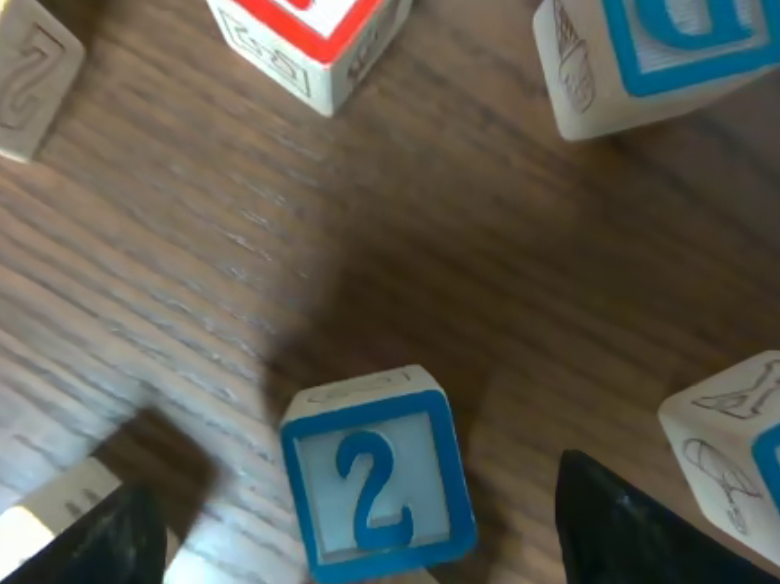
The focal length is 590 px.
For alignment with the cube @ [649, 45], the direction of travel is right.
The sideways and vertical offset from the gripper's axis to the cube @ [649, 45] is 5 cm right and 7 cm up.
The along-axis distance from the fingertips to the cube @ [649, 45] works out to 4 cm.
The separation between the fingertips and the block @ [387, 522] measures 1 cm.
